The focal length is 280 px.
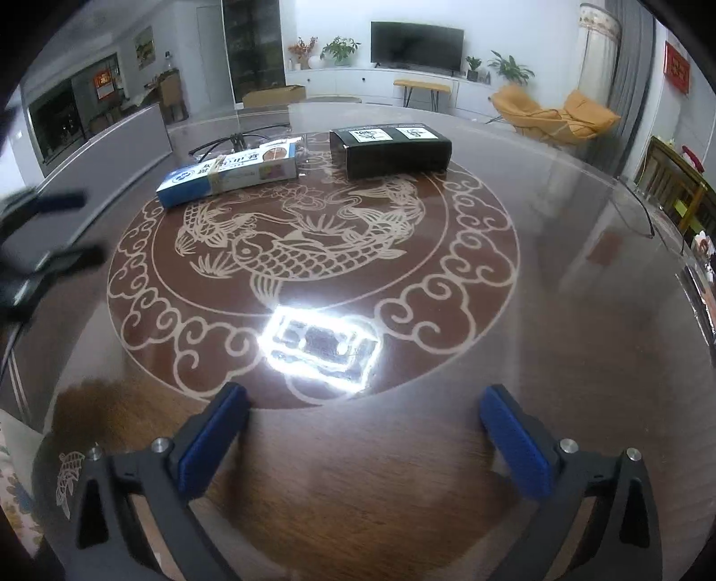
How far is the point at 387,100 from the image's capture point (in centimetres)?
216.7

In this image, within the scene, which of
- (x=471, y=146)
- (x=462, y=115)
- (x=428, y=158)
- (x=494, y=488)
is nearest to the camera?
(x=494, y=488)

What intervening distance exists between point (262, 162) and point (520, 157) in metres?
0.318

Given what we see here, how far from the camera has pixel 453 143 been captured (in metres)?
0.290

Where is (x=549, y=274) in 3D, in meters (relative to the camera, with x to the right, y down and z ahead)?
(0.129, -0.022, 0.156)

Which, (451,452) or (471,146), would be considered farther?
(471,146)

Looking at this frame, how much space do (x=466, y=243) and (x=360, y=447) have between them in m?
0.140

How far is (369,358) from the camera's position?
124 millimetres

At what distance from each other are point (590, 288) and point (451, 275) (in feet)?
0.376

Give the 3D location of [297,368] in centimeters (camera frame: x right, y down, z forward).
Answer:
(-2.9, 2.8, 12.1)

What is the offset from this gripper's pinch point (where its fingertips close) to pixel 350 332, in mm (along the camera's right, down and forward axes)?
(-6, -24, 3)

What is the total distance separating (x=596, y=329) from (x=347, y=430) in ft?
0.536

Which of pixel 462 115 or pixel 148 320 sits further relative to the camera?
pixel 462 115

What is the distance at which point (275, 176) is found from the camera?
0.732 ft

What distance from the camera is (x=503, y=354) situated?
123 mm

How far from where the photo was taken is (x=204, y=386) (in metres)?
0.114

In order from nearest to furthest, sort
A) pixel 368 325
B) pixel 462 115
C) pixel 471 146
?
pixel 368 325, pixel 471 146, pixel 462 115

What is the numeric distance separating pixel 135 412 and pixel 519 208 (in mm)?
313

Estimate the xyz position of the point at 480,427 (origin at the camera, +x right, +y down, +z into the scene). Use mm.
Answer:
(52, 52, 103)

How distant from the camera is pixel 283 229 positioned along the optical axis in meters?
0.180

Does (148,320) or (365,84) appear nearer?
(148,320)

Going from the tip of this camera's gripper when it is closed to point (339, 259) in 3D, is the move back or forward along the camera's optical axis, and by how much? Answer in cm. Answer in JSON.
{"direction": "forward", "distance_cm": 3.2}

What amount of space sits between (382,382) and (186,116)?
4656 mm

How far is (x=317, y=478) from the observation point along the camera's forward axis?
0.092 metres

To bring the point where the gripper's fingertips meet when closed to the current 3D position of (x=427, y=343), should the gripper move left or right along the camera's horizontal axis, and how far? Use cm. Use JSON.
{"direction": "right", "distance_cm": 3.0}

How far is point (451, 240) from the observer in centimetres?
17.3

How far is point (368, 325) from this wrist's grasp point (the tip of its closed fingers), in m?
0.028
